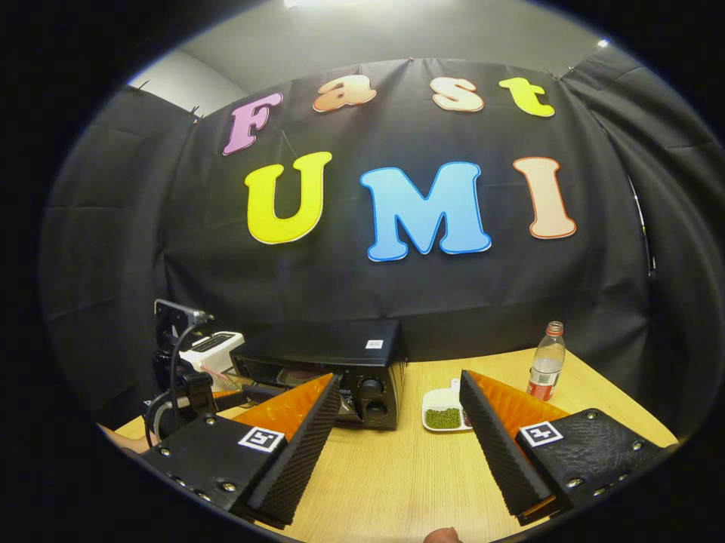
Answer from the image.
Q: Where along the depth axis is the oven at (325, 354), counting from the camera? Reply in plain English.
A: Around 40.3 centimetres.
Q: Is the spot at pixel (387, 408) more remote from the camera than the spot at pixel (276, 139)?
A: no
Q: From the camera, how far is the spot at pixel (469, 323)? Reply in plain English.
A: Maybe 60.6 centimetres.
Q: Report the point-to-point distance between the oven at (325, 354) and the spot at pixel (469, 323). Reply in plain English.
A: That's roughly 41.3 centimetres.
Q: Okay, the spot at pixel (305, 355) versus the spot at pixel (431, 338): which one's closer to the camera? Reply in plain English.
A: The spot at pixel (305, 355), I think.
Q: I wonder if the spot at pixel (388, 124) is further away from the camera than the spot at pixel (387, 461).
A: yes
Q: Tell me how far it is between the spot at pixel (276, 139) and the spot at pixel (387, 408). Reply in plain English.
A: Just about 92.9 centimetres.
